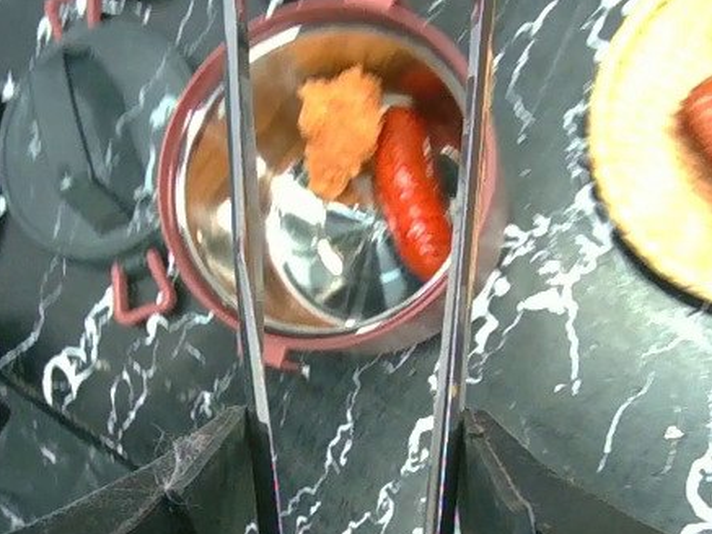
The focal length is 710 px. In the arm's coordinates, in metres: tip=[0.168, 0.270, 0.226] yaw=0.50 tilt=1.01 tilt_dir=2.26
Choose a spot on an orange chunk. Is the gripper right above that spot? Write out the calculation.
Orange chunk: pixel (341, 114)
Spot straight below the gripper: (495, 419)
Gap right in the picture ≈ -0.058 m
Gap up in the picture ≈ 0.141 m
Picture right, in the arm's axes = (cos(yaw), sin(yaw)) = (cos(0.50), sin(0.50)) = (0.878, 0.479)
Picture up, in the arm's axes = (-sin(yaw), cos(yaw)) = (-0.479, 0.878)
Move = gap right × picture right + gap up × picture up = -0.058 × (0.878, 0.479) + 0.141 × (-0.479, 0.878) = (-0.118, 0.096) m
Goal = tip + move = (0.168, 0.270) + (-0.118, 0.096) = (0.050, 0.366) m
Length of the move = √((-0.118)² + 0.096²) = 0.152 m
Lined up (within 0.02 m)? 0.152 ≥ 0.02, so no
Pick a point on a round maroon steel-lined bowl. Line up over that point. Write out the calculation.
Round maroon steel-lined bowl: pixel (178, 204)
Spot straight below the gripper: (495, 419)
Gap right in the picture ≈ -0.122 m
Gap up in the picture ≈ 0.095 m
Picture right, in the arm's axes = (cos(yaw), sin(yaw)) = (cos(0.50), sin(0.50)) = (0.878, 0.479)
Picture up, in the arm's axes = (-sin(yaw), cos(yaw)) = (-0.479, 0.878)
Move = gap right × picture right + gap up × picture up = -0.122 × (0.878, 0.479) + 0.095 × (-0.479, 0.878) = (-0.153, 0.025) m
Goal = tip + move = (0.168, 0.270) + (-0.153, 0.025) = (0.015, 0.295) m
Length of the move = √((-0.153)² + 0.025²) = 0.155 m
Lined up before the move (within 0.02 m)? 0.155 ≥ 0.02, so no
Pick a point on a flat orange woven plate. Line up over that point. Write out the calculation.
Flat orange woven plate: pixel (675, 261)
Spot straight below the gripper: (495, 419)
Gap right in the picture ≈ 0.086 m
Gap up in the picture ≈ 0.070 m
Picture right, in the arm's axes = (cos(yaw), sin(yaw)) = (cos(0.50), sin(0.50)) = (0.878, 0.479)
Picture up, in the arm's axes = (-sin(yaw), cos(yaw)) = (-0.479, 0.878)
Move = gap right × picture right + gap up × picture up = 0.086 × (0.878, 0.479) + 0.070 × (-0.479, 0.878) = (0.042, 0.103) m
Goal = tip + move = (0.168, 0.270) + (0.042, 0.103) = (0.210, 0.373) m
Length of the move = √(0.042² + 0.103²) = 0.111 m
Lined up before the move (within 0.02 m)? 0.111 ≥ 0.02, so no
